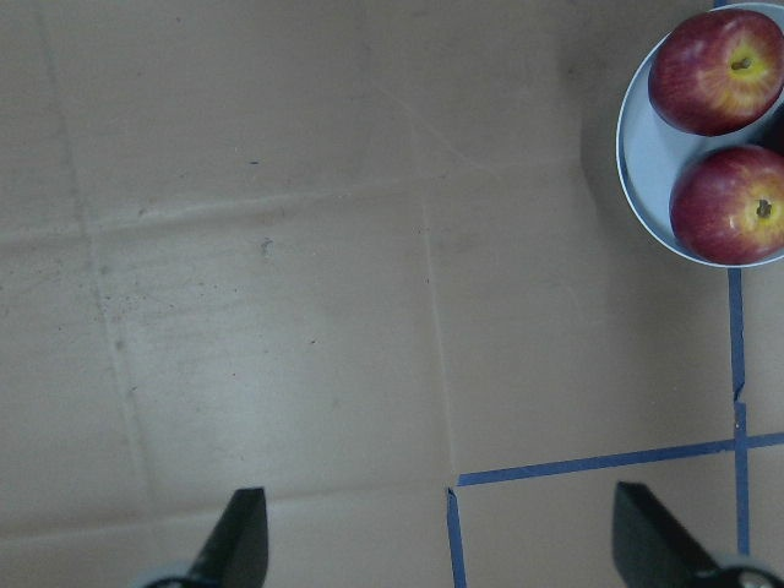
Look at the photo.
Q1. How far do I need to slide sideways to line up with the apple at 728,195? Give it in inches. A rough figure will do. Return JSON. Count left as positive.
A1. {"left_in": -8}

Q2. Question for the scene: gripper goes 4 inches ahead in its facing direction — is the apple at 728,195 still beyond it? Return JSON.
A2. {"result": true}

